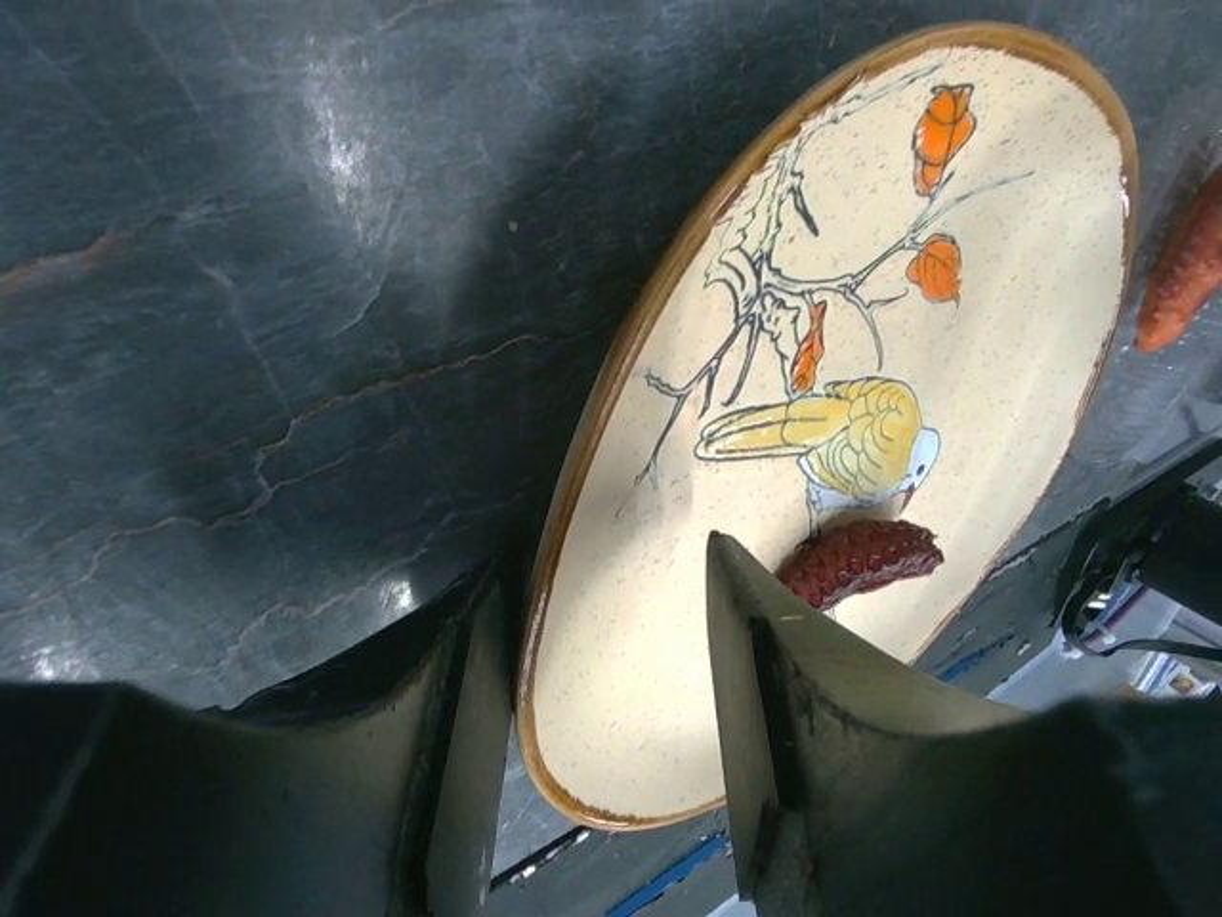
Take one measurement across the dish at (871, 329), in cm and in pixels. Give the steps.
Real span ≈ 18.2 cm
Edge pixels: (599, 825), (1043, 36)
Span in pixels = √((1043 − 599)² + (825 − 36)²) = 905 px
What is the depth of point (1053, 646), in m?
0.478
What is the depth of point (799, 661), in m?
0.086
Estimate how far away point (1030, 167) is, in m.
0.167
